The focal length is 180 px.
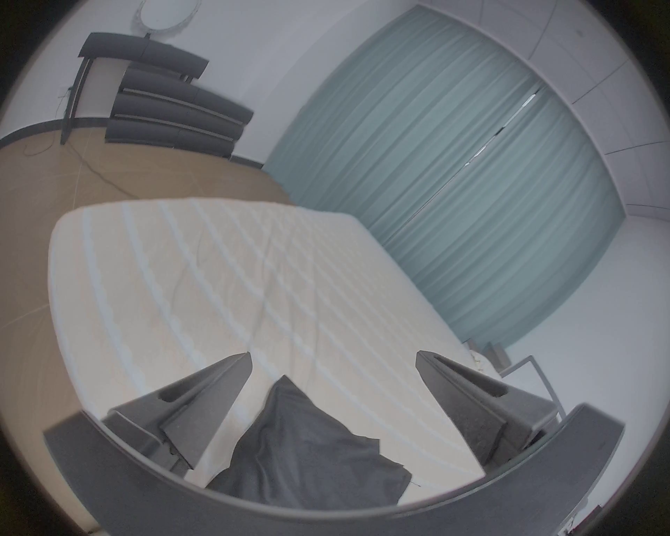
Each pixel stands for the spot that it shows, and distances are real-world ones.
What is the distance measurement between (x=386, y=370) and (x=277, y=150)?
2241mm

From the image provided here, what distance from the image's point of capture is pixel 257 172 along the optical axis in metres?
1.721

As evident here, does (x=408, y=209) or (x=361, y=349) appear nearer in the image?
(x=361, y=349)

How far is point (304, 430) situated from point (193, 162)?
1696 millimetres

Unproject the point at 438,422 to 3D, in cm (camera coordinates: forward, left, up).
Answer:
(39.2, -31.3, -46.4)

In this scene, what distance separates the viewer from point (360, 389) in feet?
1.067

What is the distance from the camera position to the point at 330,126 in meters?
1.493

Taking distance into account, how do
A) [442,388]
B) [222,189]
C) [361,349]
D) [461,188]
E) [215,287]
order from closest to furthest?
[442,388]
[215,287]
[361,349]
[222,189]
[461,188]

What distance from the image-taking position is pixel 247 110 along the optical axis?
48.20 inches

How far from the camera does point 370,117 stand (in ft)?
4.367

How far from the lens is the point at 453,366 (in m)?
0.067

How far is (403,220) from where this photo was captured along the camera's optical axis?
1.488m

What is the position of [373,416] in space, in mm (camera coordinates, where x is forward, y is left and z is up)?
(295, -78, -295)

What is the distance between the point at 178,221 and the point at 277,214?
1.065 feet

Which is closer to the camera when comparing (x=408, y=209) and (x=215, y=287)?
(x=215, y=287)

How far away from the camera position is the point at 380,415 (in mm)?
307

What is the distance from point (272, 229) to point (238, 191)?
3.481 ft

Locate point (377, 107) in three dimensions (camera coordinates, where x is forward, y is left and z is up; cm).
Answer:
(127.8, -39.4, 146.3)

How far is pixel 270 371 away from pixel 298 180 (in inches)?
75.01

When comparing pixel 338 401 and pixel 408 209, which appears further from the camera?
pixel 408 209

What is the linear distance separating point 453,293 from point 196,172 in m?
2.305

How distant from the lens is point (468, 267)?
53.54 inches

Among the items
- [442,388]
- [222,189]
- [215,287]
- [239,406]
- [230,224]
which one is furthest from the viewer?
[222,189]
